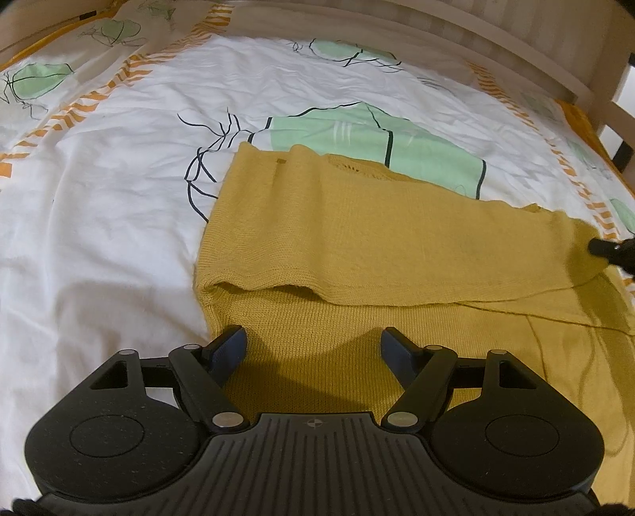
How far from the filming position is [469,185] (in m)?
0.258

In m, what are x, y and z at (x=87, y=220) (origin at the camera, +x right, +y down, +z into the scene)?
(-0.157, -0.031, 0.158)

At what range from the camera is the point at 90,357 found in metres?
0.111

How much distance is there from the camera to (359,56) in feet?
1.678

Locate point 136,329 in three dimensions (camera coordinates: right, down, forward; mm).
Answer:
(-88, 31, 126)

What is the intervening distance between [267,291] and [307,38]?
0.777 m

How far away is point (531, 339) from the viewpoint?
15.0 centimetres

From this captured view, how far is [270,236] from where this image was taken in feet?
0.546

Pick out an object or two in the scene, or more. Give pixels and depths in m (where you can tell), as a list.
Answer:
- rail post (610, 119)
- mustard-yellow knit garment (357, 239): 0.179 m
- bedsheet (99, 217): 0.162 m
- wooden bed rail (495, 36)

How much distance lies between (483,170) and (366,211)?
0.531ft

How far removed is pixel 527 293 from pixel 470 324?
6.2cm

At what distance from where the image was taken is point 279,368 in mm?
129

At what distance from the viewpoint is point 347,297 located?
0.154 metres

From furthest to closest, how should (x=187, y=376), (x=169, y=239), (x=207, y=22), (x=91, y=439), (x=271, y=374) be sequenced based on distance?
(x=207, y=22), (x=169, y=239), (x=271, y=374), (x=187, y=376), (x=91, y=439)

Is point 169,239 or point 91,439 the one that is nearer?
point 91,439

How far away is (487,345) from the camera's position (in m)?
0.147

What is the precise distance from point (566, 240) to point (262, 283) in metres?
0.293

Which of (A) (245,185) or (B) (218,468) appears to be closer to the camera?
(B) (218,468)
